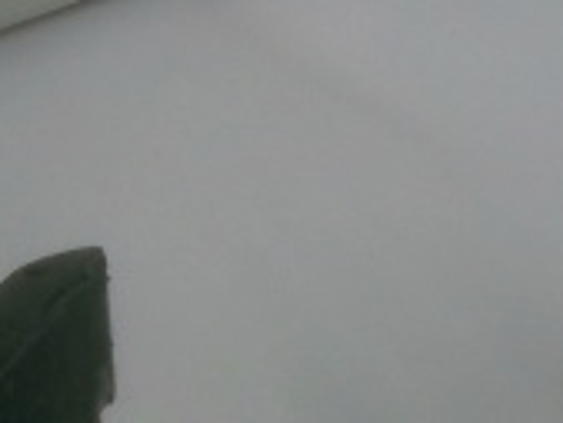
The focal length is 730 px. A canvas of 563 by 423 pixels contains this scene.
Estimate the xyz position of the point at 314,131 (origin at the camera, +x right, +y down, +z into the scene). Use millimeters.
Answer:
(13, -31, 287)

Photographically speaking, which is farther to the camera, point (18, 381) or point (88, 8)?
point (88, 8)

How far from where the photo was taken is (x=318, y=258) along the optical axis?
246 mm

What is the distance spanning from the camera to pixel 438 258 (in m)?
0.246

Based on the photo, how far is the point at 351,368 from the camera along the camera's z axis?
0.718 ft

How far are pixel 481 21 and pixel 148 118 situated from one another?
15.9 cm

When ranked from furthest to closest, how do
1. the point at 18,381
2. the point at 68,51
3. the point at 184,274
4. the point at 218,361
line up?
the point at 68,51, the point at 184,274, the point at 218,361, the point at 18,381

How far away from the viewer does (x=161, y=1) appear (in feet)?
1.127

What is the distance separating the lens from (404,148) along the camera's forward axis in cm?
28.0

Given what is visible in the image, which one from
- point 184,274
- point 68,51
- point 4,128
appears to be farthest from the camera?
point 68,51

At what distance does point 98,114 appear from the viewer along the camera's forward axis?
0.963 ft

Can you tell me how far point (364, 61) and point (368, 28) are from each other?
0.082 feet

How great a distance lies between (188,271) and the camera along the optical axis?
243mm

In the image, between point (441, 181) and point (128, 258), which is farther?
point (441, 181)

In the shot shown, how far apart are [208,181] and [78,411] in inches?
7.42

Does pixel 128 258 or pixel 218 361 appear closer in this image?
pixel 218 361

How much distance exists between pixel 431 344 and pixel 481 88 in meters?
0.129

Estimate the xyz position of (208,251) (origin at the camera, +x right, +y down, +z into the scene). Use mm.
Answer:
(-25, 14, 248)

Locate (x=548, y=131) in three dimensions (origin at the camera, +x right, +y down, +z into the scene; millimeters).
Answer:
(106, -32, 286)

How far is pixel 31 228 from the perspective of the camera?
0.255 metres

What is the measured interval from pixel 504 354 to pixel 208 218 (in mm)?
110

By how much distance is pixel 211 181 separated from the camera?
0.884 ft

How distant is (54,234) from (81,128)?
53 mm
